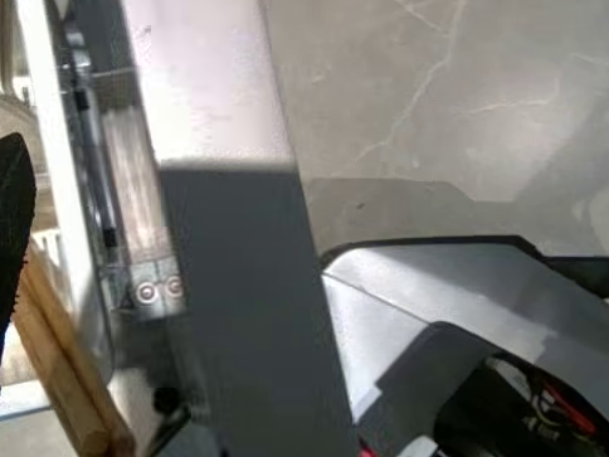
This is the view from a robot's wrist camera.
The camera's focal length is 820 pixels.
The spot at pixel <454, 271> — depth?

62.6 centimeters from the camera.

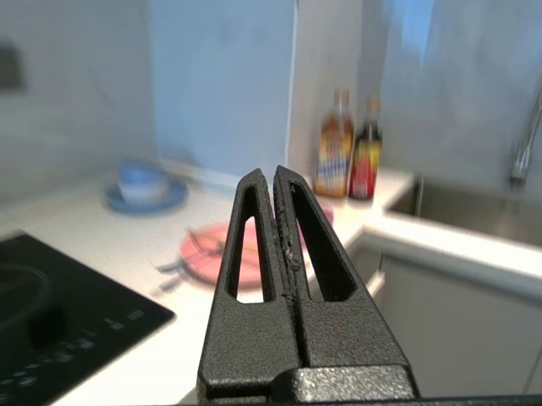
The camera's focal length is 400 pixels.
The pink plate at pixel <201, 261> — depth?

66.2 centimeters from the camera.

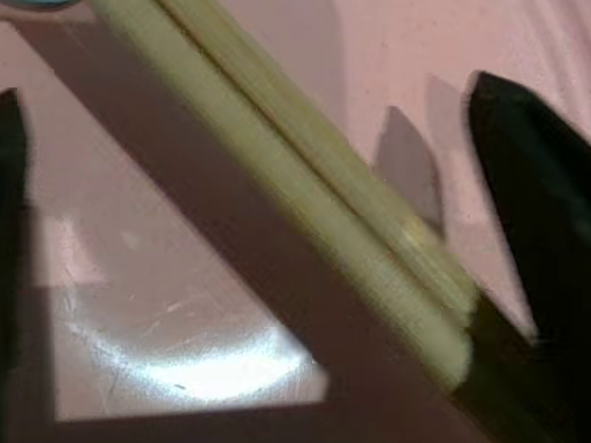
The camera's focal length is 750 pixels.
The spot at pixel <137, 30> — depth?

10.9 centimeters from the camera.

